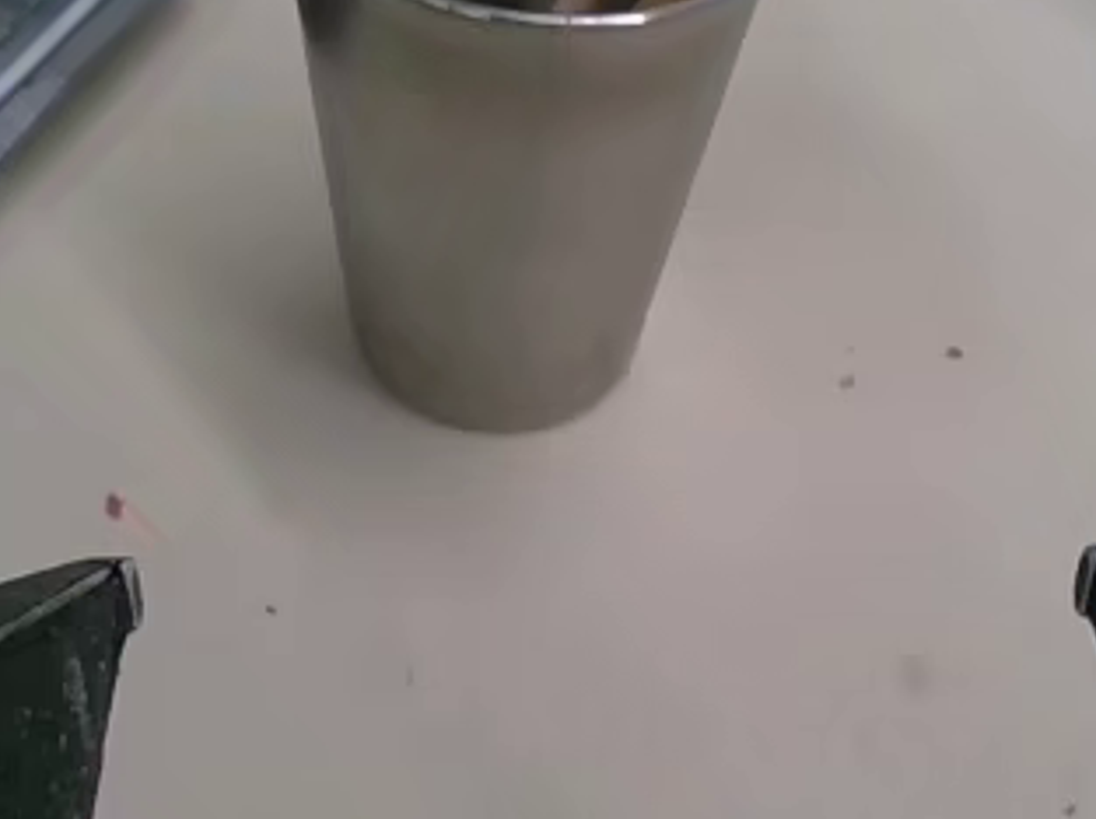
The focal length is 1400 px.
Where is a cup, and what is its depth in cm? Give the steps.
Location: (516, 145)
Opposite edges: (315, 101), (752, 16)
Span in pixels = sqrt((752 - 315)^2 + (101 - 16)^2) = 445 px
Actual span ≈ 5.7 cm
Distance from the camera = focal length * actual span / span in pixels = 1400 * 5.7 / 445 = 17.9 cm
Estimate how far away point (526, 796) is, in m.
0.19
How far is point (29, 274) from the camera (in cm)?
23.1
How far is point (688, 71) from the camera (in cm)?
16.9
